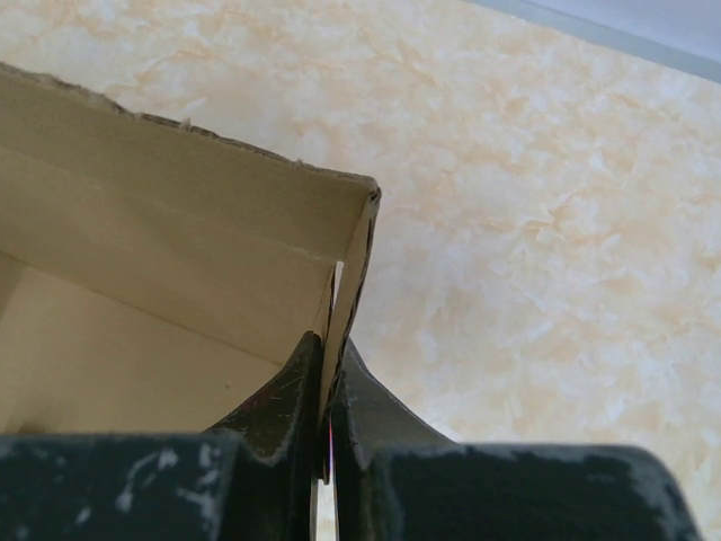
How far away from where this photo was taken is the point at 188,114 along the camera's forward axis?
38.0 centimetres

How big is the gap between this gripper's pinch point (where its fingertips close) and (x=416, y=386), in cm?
23.1

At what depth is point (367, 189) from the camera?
0.375 feet

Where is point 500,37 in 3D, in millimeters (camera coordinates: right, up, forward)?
(119, 197, 417)

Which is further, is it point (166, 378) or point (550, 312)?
point (550, 312)

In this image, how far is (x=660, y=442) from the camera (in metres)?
0.375

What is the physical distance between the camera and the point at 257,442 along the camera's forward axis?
7.0 cm

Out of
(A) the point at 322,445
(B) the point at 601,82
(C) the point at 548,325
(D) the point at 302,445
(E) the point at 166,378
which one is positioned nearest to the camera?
(D) the point at 302,445

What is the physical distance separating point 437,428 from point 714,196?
301 millimetres

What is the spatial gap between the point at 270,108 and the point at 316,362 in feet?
1.042

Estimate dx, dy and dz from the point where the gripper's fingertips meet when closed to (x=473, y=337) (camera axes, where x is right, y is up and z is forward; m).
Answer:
(0.096, -0.030, 0.226)

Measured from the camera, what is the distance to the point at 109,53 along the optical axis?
0.383 m

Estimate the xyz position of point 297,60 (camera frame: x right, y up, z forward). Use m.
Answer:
(-0.052, 0.172, 0.397)

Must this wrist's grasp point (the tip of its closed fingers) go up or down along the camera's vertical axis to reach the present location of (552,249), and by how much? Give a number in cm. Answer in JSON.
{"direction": "up", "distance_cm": 3.8}

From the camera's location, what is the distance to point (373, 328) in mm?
369

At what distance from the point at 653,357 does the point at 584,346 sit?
2.23 inches

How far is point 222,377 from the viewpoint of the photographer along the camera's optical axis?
0.351m

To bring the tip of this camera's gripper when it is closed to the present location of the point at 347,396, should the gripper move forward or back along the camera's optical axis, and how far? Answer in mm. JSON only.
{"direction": "back", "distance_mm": 55}

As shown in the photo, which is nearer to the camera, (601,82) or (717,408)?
(717,408)

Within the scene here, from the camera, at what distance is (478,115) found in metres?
0.403

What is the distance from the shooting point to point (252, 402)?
9.0 cm

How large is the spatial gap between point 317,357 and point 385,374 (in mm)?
252

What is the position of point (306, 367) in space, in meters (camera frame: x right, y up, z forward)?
(-0.012, -0.022, 0.109)

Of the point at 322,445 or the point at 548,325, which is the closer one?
the point at 322,445

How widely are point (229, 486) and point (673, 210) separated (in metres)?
0.462

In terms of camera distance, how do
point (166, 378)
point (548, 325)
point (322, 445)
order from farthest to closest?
point (548, 325), point (166, 378), point (322, 445)

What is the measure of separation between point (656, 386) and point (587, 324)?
7.0 centimetres
